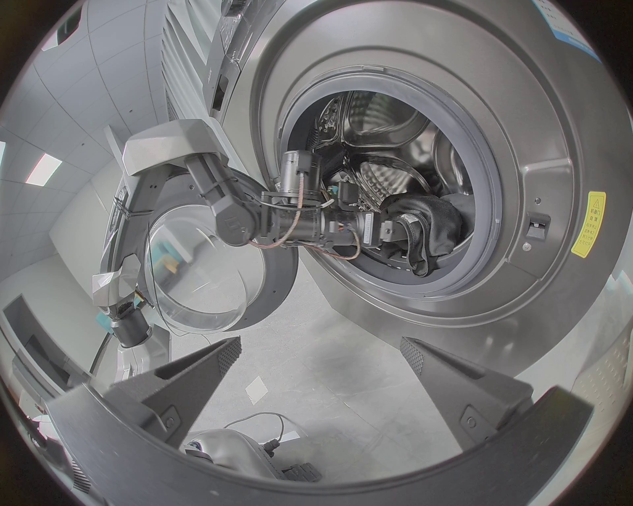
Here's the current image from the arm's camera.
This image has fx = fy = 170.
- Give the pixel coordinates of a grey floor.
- (343, 376)
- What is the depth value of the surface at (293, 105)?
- 15.9 centimeters
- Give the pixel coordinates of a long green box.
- I don't see any long green box in this image.
